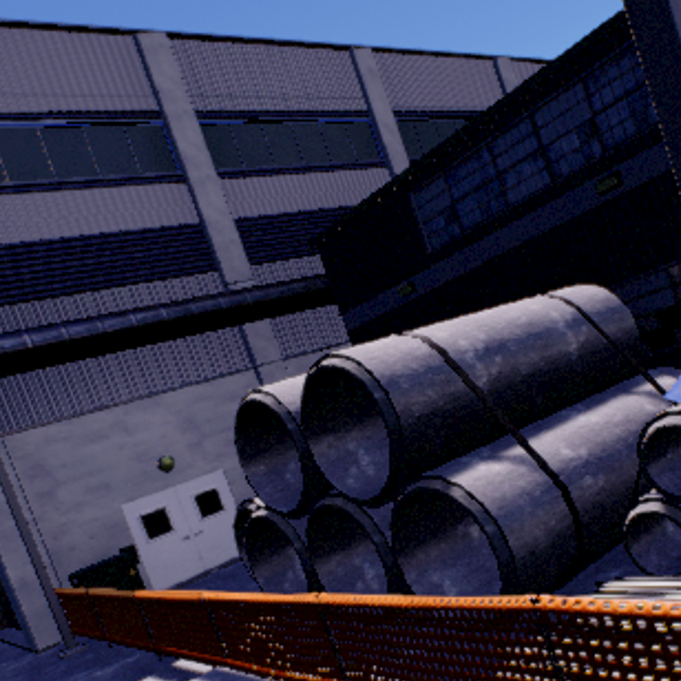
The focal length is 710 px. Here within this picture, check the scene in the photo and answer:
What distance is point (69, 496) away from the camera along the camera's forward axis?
1786cm

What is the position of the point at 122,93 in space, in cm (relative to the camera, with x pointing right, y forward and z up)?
(-592, 2195, 664)

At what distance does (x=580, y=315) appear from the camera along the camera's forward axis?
10951 mm

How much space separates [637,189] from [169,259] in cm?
1312

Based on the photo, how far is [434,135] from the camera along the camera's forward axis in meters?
29.1

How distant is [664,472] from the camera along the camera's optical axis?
24.2 ft

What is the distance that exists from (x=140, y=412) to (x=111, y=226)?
5.11 metres

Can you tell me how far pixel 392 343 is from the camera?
30.3ft

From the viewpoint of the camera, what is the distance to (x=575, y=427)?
9010mm

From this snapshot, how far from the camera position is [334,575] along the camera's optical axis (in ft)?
34.4

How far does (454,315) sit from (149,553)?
10048mm

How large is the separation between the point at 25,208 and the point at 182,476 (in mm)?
7764

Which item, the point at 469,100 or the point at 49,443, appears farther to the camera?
the point at 469,100

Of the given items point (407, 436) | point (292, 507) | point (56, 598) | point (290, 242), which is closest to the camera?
point (407, 436)

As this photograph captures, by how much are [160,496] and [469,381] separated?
499 inches

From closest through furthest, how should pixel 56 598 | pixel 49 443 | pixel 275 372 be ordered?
pixel 56 598 < pixel 49 443 < pixel 275 372

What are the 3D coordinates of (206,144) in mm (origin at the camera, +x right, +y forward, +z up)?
(-3878, 23169, 5673)

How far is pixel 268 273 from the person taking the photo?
2292cm

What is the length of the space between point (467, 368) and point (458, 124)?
903 inches

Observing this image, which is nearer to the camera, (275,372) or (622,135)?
(622,135)

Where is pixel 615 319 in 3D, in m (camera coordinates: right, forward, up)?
(4.50, 11.29, 0.31)

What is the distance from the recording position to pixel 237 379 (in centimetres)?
2128

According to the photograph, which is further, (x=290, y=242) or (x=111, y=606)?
(x=290, y=242)
